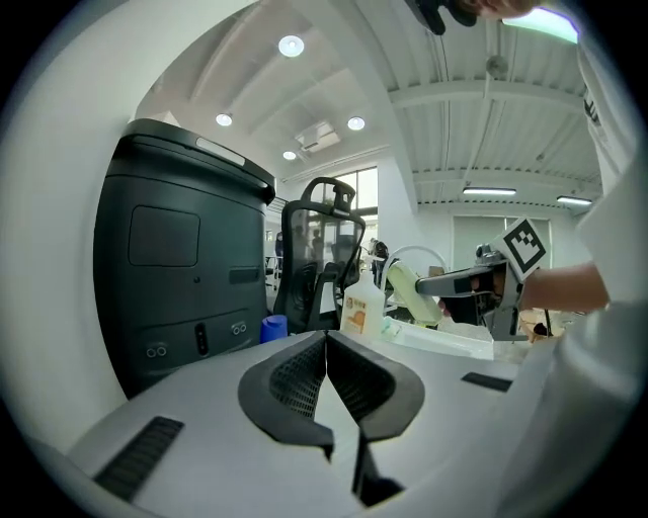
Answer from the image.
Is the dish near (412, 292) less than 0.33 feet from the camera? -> No.
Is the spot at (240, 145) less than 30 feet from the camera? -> Yes.
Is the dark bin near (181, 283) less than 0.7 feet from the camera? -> No.
